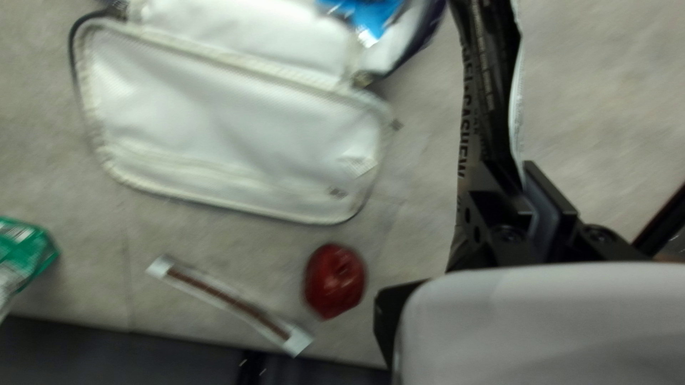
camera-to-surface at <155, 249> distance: 47.8 cm
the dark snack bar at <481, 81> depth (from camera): 14.1 cm
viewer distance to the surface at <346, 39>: 28.3 cm
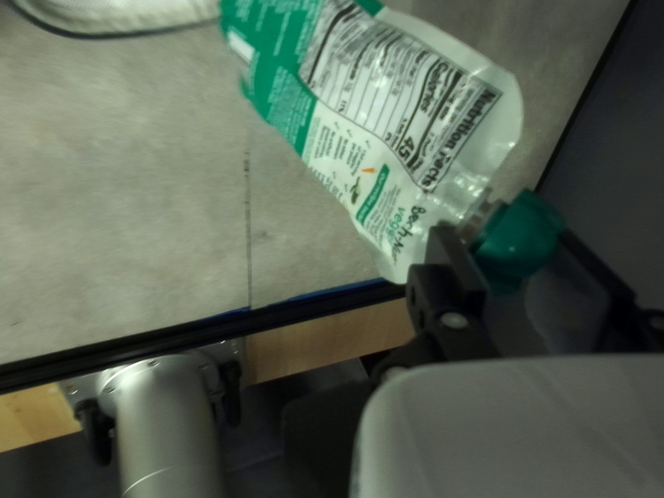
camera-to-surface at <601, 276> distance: 13.1 cm
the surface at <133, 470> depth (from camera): 43.6 cm
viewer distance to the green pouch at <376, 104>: 15.2 cm
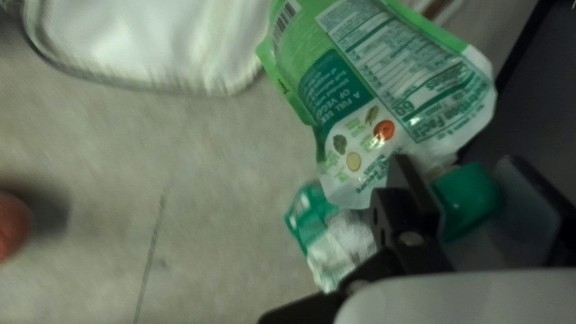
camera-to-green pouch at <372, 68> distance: 18.2 cm
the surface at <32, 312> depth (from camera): 43.3 cm
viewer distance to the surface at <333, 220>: 41.8 cm
